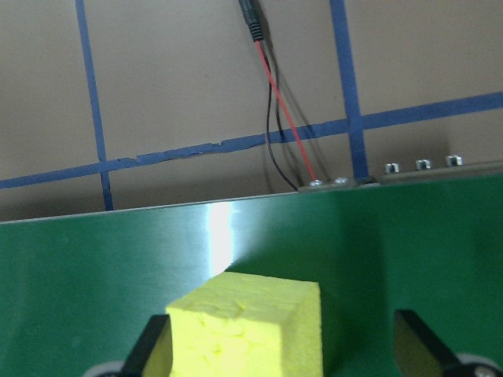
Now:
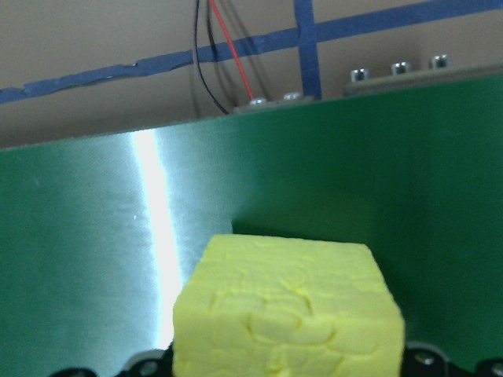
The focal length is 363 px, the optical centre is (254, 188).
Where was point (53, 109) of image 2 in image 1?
[160, 175]
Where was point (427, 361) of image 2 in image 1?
on the gripper
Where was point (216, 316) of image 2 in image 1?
moved
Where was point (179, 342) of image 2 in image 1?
moved
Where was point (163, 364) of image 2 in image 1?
on the gripper
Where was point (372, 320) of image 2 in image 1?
moved
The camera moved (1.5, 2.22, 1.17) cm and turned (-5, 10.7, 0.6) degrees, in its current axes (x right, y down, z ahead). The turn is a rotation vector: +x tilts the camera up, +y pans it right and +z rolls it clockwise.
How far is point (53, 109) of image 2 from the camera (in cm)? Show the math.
Same point in image 1: (160, 175)
Lens distortion: small
Without the rotation = (160, 175) rotated by (5, -10.7, -0.6) degrees = (82, 142)
Disparity in y = 142 - 109 = 33 px
Pixels from centre = 142 - 188 = -46 px
Depth = (focal length * move down - pixels from centre * move ahead) / disparity = (363 * 2.22 - (-46) * 1.17) / 33 = (805.86 - (-53.82)) / 33 = 859.68 / 33 = 26.1 cm
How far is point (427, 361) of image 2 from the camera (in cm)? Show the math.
Same point in image 1: it moves with the camera, so can't triangulate
Depth by eye ≈ 10.7 cm
